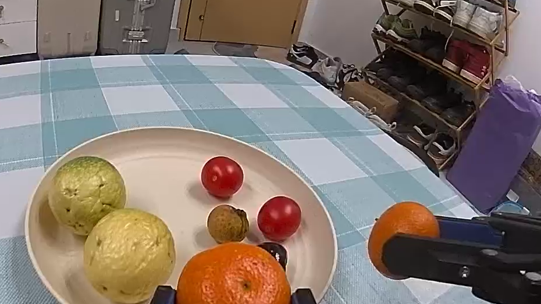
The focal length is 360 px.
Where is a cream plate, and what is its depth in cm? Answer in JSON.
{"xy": [160, 163], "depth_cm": 31.1}
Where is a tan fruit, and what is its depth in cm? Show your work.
Location: (228, 224)
Edges: (207, 223), (248, 223)
Apparent span = 248 − 207 = 41 px
Real span ≈ 2.9 cm
Depth = focal length × real span / apparent span = 360 × 2.9 / 41 = 25.5 cm
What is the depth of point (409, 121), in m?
1.760
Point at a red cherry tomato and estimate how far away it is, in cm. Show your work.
Location: (280, 215)
Edges: (263, 234), (295, 202)
Apparent span = √((295 − 263)² + (234 − 202)²) = 45 px
Real span ≈ 3.4 cm
Depth = focal length × real span / apparent span = 360 × 3.4 / 45 = 27.2 cm
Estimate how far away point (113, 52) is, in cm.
162.7
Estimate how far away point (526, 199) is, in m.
1.328
